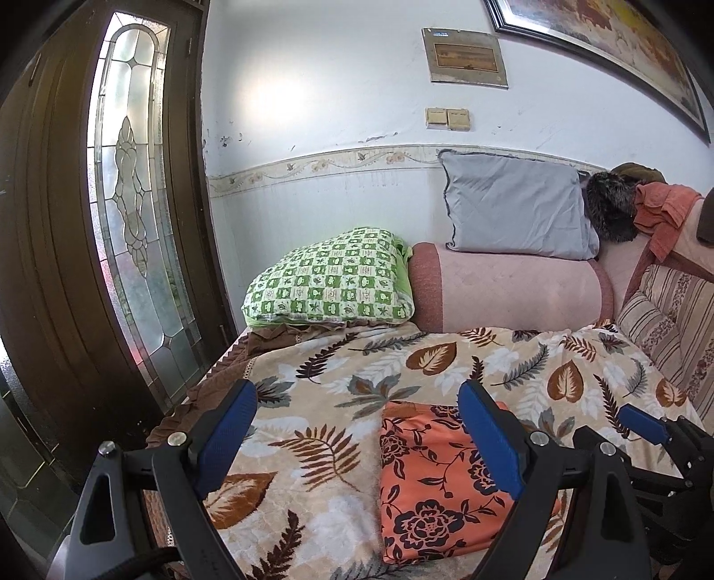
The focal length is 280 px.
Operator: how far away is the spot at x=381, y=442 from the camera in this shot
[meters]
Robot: About 0.403 meters.
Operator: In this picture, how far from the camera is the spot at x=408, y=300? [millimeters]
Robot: About 778 millimeters.
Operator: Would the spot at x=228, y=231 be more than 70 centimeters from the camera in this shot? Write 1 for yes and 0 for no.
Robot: 1
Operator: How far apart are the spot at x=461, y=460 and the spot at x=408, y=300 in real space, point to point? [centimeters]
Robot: About 50.9 centimeters.
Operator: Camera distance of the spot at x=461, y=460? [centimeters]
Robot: About 33.0 centimeters.
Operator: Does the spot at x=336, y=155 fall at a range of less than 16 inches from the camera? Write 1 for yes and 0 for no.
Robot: 0
